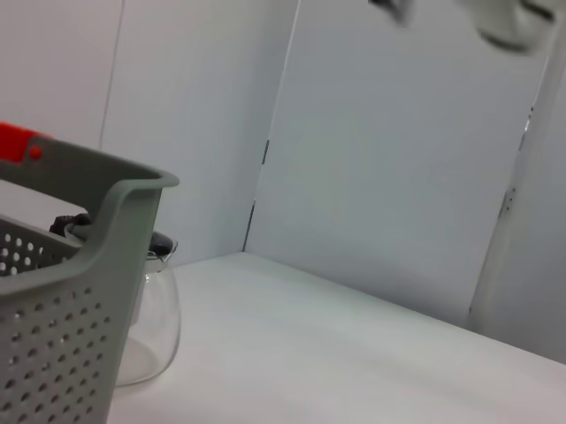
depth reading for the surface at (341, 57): 90.5 centimeters.
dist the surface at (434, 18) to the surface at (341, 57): 15.5 centimeters.
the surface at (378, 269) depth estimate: 91.1 centimeters.
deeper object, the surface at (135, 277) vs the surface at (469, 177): The surface at (469, 177).
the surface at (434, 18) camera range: 85.1 centimeters.
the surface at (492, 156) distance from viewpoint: 83.8 centimeters.
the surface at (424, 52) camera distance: 86.0 centimeters.
